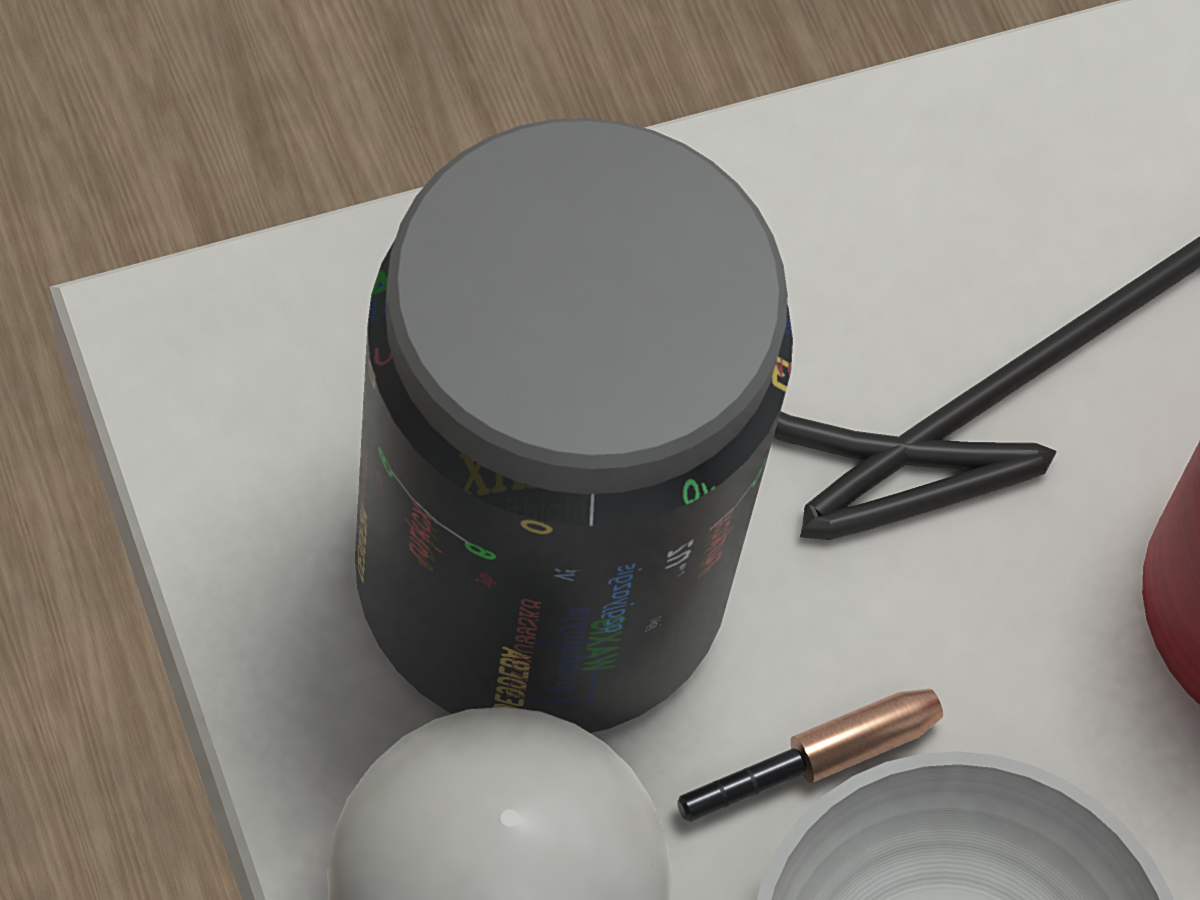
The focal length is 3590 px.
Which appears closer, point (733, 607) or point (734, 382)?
point (734, 382)

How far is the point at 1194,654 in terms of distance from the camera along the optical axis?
80.7 cm

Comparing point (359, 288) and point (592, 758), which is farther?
point (359, 288)

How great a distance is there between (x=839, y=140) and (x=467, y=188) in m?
0.194

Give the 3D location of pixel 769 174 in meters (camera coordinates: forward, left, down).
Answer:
(0.874, -0.041, -0.067)

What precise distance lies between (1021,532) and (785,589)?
58 millimetres

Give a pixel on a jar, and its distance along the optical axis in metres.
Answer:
(566, 420), 0.686 metres

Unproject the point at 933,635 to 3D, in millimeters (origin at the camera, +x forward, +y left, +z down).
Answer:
(822, -76, 42)

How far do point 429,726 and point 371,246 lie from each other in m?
0.155

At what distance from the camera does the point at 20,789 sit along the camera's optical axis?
1.530 m

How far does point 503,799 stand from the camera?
71.9cm

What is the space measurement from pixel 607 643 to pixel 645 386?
8.2 cm

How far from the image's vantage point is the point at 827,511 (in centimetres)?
82.7

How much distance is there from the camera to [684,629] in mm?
769

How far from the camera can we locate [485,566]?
0.724 m

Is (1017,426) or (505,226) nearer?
(505,226)

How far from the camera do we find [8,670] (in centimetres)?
155.4

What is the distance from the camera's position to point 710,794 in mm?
790
